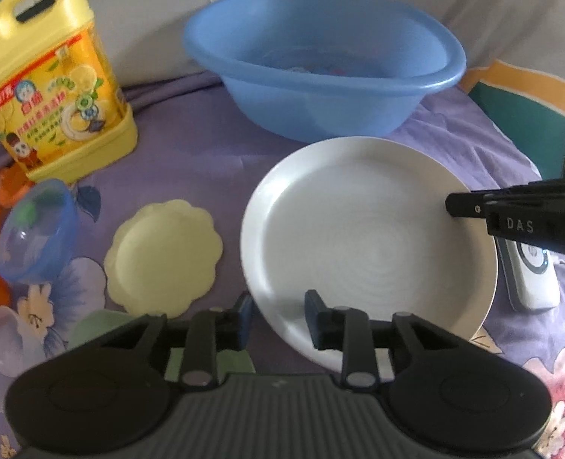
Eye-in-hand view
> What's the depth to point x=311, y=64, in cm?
Around 31.5cm
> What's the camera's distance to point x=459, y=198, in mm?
Around 180mm
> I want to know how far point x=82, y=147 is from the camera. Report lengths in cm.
Around 21.8cm
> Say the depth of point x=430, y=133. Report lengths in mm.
Around 254mm
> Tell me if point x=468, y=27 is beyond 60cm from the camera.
No
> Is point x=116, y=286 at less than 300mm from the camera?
Yes
